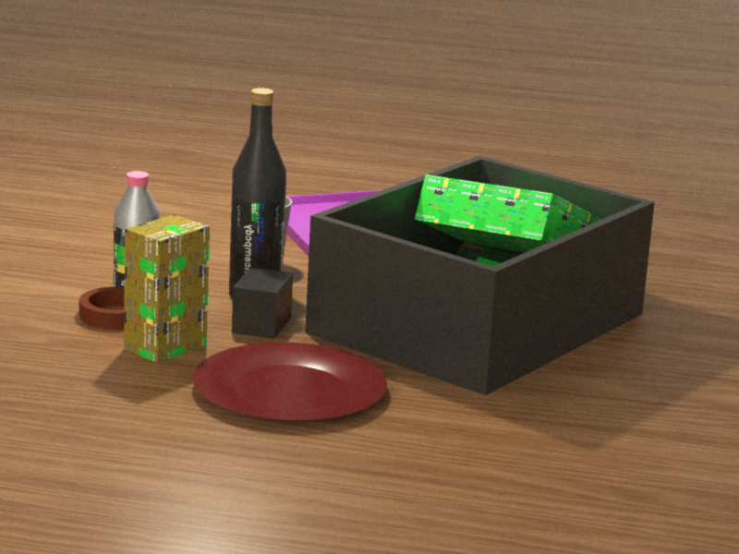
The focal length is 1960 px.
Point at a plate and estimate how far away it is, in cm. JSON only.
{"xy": [289, 380], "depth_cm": 251.8}
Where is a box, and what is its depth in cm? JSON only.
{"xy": [261, 302], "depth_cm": 264.3}
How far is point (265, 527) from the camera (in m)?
2.149
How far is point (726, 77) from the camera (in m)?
4.149
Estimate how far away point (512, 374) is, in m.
2.558
